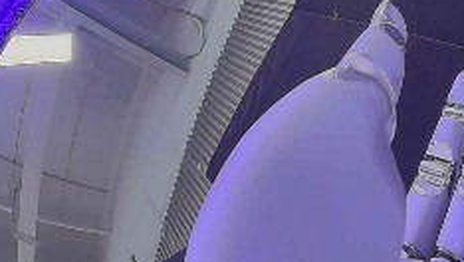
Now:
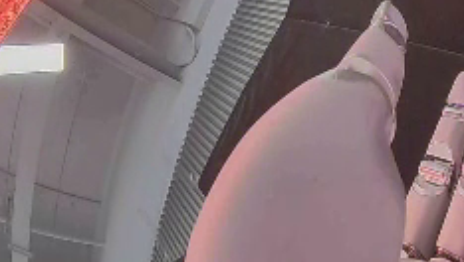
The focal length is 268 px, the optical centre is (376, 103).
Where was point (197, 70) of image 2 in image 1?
[204, 61]
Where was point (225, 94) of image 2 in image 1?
[232, 84]
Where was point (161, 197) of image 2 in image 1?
[168, 186]
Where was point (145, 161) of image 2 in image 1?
[153, 151]
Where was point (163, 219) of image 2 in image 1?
[170, 207]
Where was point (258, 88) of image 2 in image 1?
[266, 79]
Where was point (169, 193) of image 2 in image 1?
[176, 182]
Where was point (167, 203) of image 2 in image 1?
[174, 192]
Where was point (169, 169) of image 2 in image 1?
[177, 158]
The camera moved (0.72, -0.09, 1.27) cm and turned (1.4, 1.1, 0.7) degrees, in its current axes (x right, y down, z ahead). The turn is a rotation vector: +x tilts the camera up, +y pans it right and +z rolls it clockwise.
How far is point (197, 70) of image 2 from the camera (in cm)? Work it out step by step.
Match in image 1: (204, 61)
Lens distortion: too large to triangulate
Depth by eye ≈ 136.5 cm
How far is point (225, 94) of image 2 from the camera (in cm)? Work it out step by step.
Match in image 1: (232, 84)
Lens distortion: too large to triangulate
Depth by eye ≈ 119.8 cm
